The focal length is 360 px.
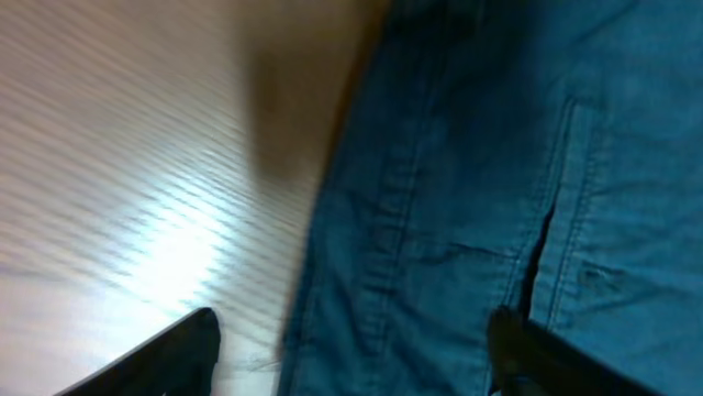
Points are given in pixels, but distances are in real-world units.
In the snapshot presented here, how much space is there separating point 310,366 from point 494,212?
0.14m

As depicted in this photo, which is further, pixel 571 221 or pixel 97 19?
pixel 571 221

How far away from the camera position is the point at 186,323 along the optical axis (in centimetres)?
7.9

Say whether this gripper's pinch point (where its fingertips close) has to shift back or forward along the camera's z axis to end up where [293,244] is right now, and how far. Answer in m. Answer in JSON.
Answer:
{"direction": "forward", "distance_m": 0.086}

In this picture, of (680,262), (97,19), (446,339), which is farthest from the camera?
(680,262)

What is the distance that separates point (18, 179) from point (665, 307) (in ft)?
1.23

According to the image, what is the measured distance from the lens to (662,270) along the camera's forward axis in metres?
0.23

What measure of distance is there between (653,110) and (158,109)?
25.8 centimetres

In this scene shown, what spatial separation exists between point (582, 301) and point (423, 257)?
0.11 m

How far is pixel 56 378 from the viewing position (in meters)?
0.17

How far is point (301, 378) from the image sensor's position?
0.20 m

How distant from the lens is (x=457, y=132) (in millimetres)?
182

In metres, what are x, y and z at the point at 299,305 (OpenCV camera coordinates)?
(-0.030, 0.057, 0.191)

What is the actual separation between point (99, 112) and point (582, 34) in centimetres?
23.1

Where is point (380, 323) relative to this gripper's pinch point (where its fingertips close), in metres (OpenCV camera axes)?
(0.016, 0.036, 0.104)

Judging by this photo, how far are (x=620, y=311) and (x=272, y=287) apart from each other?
0.731 feet

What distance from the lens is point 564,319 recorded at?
0.22 meters

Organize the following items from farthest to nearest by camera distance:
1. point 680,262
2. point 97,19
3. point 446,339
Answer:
1. point 680,262
2. point 446,339
3. point 97,19

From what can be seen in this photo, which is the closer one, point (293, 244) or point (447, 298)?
point (293, 244)

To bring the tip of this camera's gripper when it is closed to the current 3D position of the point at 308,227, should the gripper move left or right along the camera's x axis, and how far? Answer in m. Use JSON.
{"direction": "left", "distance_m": 0.022}

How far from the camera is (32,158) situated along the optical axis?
0.486 feet

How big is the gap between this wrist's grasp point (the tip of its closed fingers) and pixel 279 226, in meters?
0.09

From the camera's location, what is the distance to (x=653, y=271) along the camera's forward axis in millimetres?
229

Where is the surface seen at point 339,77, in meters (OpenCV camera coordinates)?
(-0.007, -0.056, 0.165)

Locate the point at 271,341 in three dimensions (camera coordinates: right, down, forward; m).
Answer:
(-0.045, 0.078, 0.194)

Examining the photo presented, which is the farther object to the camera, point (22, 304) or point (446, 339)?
point (446, 339)

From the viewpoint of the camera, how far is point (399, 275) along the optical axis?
0.638 ft
